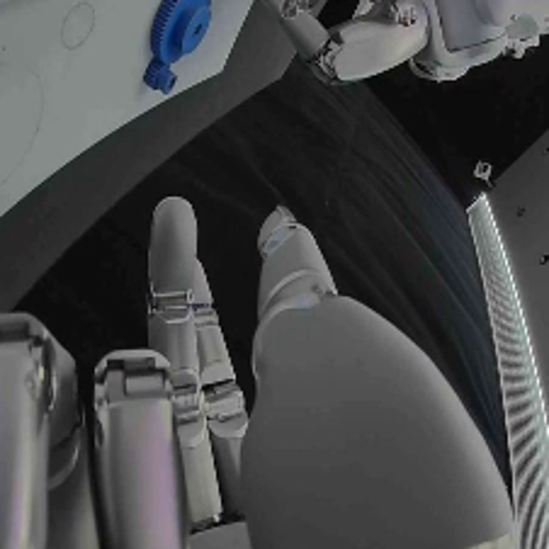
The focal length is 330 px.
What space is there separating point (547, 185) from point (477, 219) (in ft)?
2.178

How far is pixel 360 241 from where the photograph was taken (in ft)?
3.724

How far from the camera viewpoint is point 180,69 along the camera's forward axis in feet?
0.969

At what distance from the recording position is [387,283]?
3.733ft

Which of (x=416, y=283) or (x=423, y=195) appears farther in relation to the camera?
(x=423, y=195)

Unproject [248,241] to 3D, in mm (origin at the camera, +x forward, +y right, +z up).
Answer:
(803, -62, 65)

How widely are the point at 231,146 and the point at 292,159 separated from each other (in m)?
0.245

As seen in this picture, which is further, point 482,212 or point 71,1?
point 482,212

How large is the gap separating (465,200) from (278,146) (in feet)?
7.301

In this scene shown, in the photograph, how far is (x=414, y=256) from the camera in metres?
1.400

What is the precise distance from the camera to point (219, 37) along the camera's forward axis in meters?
0.318

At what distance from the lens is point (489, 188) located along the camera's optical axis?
2.410m

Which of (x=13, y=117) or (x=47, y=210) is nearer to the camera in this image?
(x=13, y=117)

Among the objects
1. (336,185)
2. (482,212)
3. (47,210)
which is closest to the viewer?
(47,210)

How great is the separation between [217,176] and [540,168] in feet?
7.803

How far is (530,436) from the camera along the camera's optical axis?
1258 millimetres

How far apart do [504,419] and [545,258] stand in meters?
0.851

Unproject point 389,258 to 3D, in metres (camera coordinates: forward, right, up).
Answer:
(1.228, 0.445, 0.055)

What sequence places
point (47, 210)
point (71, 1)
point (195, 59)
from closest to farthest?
point (71, 1) → point (47, 210) → point (195, 59)

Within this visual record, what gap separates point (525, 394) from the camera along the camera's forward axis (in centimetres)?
138.9

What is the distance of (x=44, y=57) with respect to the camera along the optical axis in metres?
0.138

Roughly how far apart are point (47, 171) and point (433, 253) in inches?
66.85

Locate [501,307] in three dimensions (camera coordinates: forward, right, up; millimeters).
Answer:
(1812, 1460, -131)
